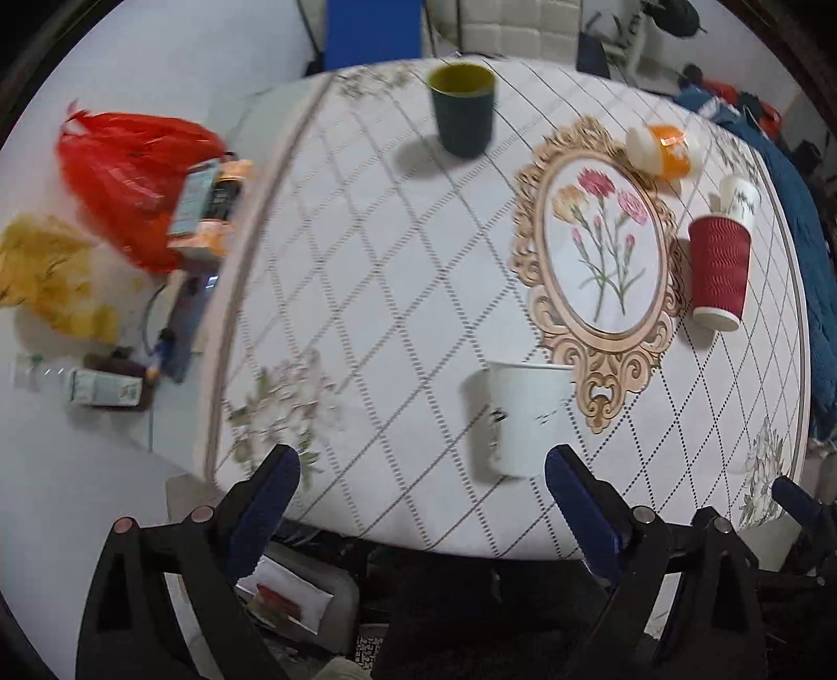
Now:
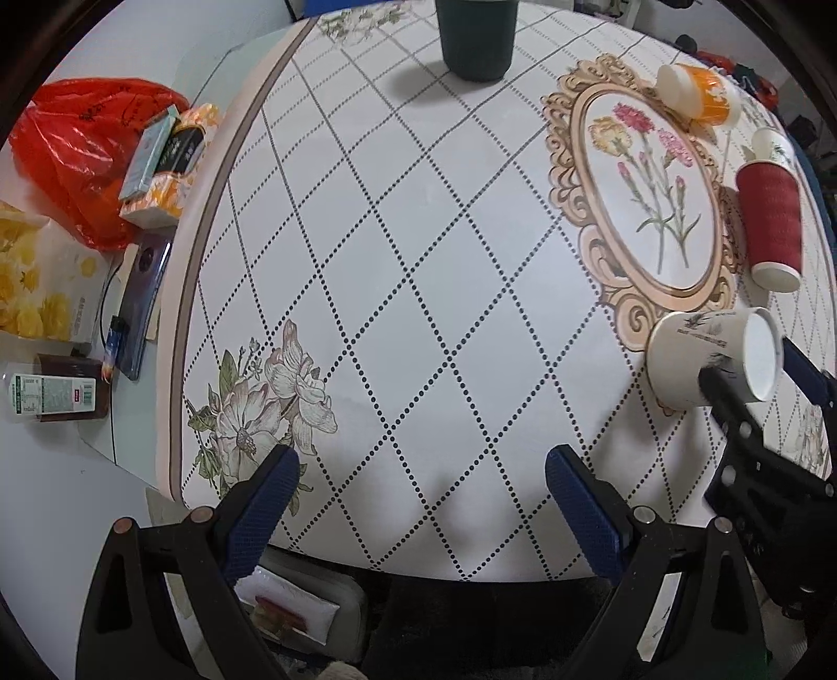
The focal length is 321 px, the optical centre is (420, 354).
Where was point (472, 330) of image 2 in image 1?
[442, 363]
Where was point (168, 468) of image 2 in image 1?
[204, 455]
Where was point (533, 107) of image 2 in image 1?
[506, 182]
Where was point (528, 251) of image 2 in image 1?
[486, 307]
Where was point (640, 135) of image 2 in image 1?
[598, 200]
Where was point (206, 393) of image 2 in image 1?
[244, 397]
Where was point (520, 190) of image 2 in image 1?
[486, 258]
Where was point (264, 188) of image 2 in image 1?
[294, 242]
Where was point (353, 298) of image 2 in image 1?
[360, 336]
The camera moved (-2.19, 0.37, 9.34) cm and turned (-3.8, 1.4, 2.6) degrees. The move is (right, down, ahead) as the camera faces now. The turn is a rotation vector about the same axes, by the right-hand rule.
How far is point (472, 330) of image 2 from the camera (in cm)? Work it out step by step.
Same point in image 1: (442, 363)
Lens distortion: small
Without the rotation = (442, 363) rotated by (3.8, -1.4, -2.6) degrees = (434, 341)
Disparity in x = 434 - 472 = -38 px
Pixels from centre = 434 - 420 = 14 px
Depth = (focal length * move right - pixels from centre * move ahead) / disparity = (321 * (-2.19) - 14 * 9.34) / (-38) = (-702.99 - 130.76) / (-38) = -833.75 / (-38) = 21.9 cm
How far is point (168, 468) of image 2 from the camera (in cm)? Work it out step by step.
Same point in image 1: (204, 455)
Lens distortion: too large to triangulate
Depth ≈ 23.8 cm
